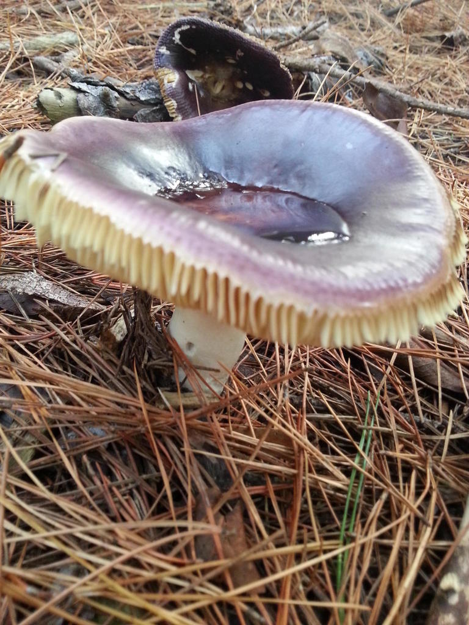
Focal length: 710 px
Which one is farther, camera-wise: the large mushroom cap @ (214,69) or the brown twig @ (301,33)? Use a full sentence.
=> Comparing the large mushroom cap @ (214,69) with the brown twig @ (301,33), the object at greater depth is the brown twig.
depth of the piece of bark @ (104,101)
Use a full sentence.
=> The camera sees the piece of bark @ (104,101) at a depth of 34.1 centimetres.
